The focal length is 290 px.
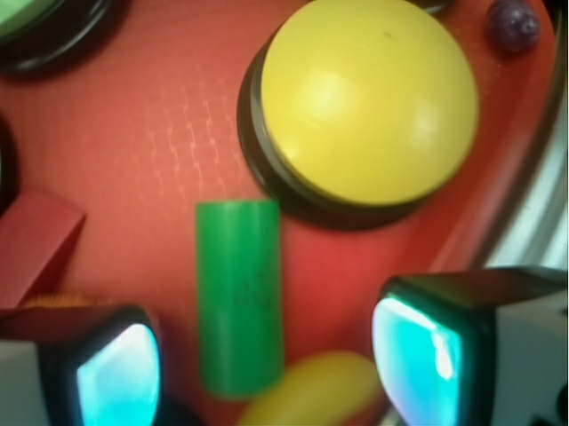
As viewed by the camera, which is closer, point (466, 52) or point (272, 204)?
point (272, 204)

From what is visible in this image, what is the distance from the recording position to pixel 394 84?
0.08m

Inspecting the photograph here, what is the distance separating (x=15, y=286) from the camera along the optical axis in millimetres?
101

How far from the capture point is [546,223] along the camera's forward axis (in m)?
0.10

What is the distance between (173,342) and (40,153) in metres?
0.10

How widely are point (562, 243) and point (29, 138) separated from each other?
0.737ft

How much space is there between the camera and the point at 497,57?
0.12 meters

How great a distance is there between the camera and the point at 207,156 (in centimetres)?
11.8

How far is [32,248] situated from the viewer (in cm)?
10.6

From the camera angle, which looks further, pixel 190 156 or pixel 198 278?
pixel 190 156

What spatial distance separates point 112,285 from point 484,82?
0.596ft

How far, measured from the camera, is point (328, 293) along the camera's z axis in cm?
11.6

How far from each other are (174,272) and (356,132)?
0.08 meters

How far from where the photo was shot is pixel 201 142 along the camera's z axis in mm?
119

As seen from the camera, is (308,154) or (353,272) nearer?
(308,154)

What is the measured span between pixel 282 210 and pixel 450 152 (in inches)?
2.36

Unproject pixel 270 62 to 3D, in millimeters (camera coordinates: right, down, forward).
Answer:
(0, -45, 85)

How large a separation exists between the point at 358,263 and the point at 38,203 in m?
0.13

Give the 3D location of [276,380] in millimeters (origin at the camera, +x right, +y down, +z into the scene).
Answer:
(2, 53, 94)

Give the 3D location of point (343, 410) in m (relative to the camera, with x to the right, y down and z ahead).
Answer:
(0.024, 0.063, 0.091)

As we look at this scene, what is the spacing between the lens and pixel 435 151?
8.6 cm
